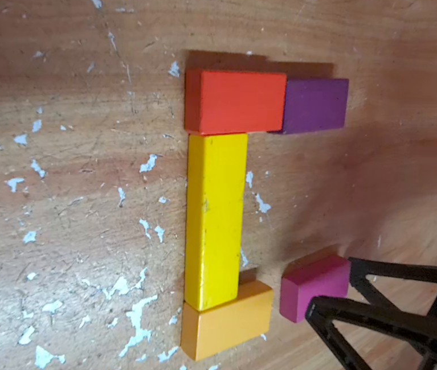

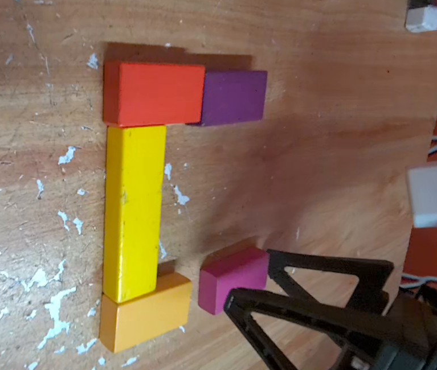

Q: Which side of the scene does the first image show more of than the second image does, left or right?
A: Left.
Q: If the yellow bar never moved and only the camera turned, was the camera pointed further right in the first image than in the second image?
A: No.
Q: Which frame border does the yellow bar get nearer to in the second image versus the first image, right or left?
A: Left.
